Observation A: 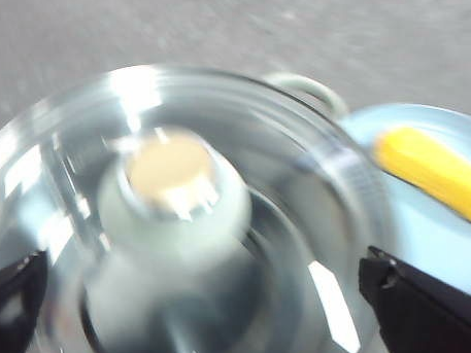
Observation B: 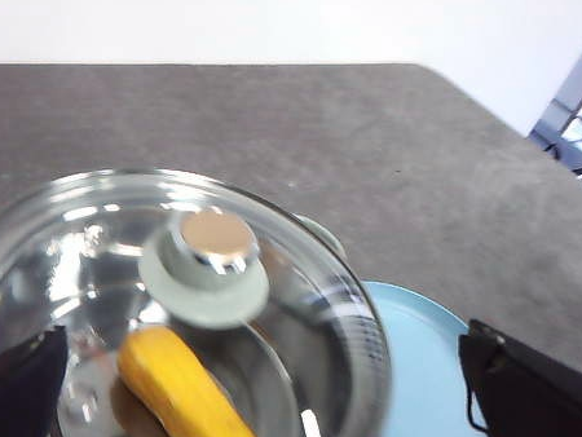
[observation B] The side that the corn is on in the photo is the left.
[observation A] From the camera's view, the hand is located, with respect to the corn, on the left.
